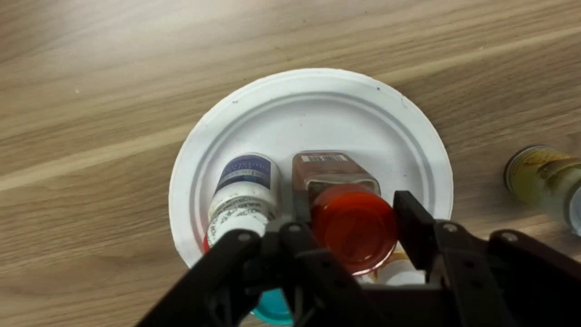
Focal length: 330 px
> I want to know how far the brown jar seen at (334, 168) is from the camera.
Around 20.0 centimeters
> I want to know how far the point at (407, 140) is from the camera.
Around 24.5 centimeters
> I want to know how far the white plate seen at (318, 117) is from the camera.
Around 25.0 centimeters
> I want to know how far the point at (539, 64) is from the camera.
Around 24.2 centimeters
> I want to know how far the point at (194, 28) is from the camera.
Around 23.0 centimeters
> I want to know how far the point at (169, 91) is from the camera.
Around 24.4 centimeters
